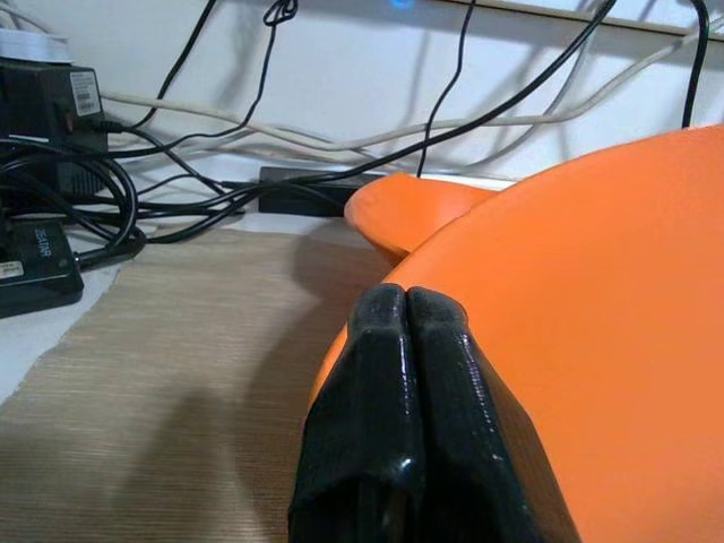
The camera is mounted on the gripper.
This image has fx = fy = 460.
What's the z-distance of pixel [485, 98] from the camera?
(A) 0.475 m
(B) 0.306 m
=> (A)
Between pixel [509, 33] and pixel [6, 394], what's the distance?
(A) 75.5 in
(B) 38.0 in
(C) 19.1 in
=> (C)
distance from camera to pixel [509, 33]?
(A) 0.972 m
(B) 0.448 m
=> (B)
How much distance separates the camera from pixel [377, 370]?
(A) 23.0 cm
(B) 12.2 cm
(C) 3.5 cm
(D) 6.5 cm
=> (D)
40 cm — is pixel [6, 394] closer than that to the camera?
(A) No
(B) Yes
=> (B)
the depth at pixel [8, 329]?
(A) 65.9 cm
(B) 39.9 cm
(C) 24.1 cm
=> (C)
